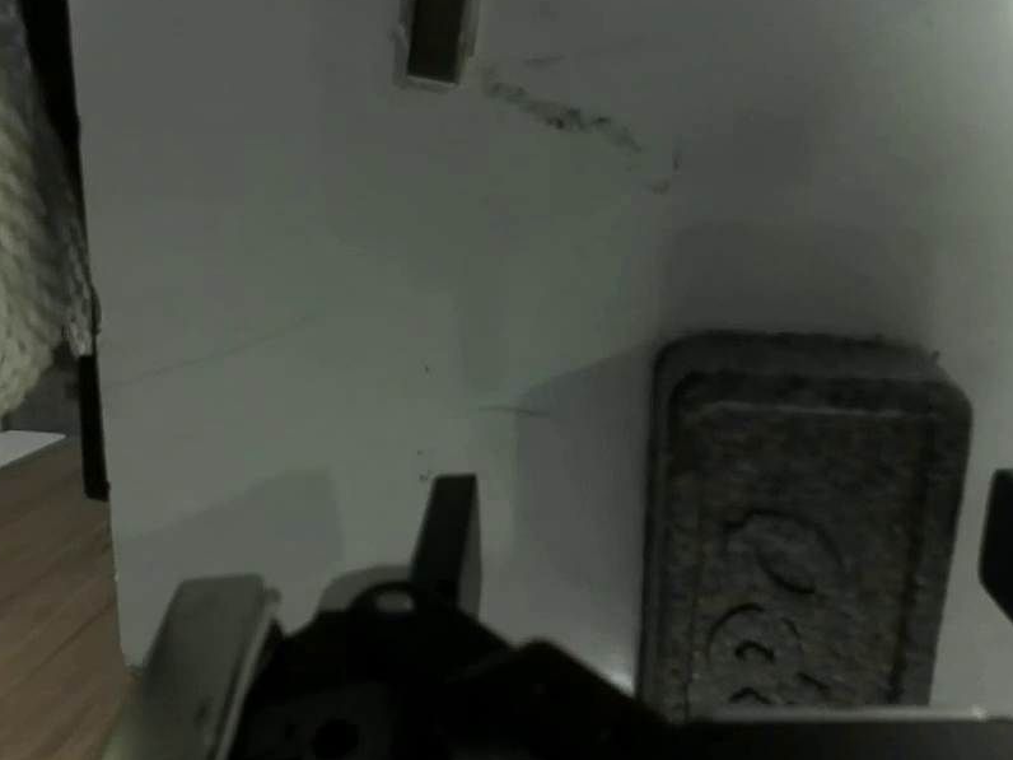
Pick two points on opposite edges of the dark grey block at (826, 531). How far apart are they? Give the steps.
Real span ≈ 5.5 cm
Edge pixels: (645, 522), (953, 538)
Span in pixels = sqrt((953 - 645)^2 + (538 - 522)^2) = 308 px
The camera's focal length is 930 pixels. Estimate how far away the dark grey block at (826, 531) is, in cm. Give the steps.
Distance = focal length * real span / span in pixels = 930 * 5.5 / 308 = 16.6 cm
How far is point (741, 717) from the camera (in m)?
0.10
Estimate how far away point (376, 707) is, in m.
0.11
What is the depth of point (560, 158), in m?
0.17
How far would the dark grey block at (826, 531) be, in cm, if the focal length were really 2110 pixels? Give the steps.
Distance = focal length * real span / span in pixels = 2110 * 5.5 / 308 = 37.7 cm
